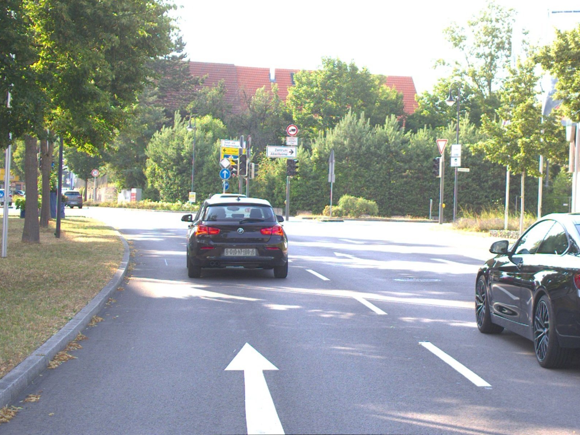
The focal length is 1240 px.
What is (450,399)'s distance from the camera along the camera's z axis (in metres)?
9.43

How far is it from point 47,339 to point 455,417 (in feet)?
15.6

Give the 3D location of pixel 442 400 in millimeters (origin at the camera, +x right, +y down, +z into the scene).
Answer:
(1149, 1370, 9376)

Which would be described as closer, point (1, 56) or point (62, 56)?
point (1, 56)

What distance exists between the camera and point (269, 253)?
20.9 metres

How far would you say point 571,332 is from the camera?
1041 centimetres

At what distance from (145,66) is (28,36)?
11106 mm

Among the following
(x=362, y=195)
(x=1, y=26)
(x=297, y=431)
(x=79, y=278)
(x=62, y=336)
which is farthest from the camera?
(x=362, y=195)

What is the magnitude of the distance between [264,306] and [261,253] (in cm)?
436

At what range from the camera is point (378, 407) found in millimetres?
8969

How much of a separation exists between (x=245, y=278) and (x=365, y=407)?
43.2 feet

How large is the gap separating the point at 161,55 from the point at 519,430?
72.9 ft

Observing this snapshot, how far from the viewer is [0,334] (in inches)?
471

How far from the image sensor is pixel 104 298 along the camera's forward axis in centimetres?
1644

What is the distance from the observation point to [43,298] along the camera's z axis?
16.0 m

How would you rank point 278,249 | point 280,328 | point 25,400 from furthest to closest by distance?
point 278,249 > point 280,328 > point 25,400

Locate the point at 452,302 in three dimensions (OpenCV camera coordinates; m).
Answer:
(2.36, 1.22, 17.98)

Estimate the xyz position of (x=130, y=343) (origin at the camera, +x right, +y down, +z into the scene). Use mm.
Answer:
(-1614, 1268, 12577)

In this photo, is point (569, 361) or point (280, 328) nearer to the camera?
point (569, 361)

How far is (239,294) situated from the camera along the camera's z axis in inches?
738

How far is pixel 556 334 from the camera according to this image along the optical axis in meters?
10.9

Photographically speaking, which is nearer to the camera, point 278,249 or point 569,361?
point 569,361

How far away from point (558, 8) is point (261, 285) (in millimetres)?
25324
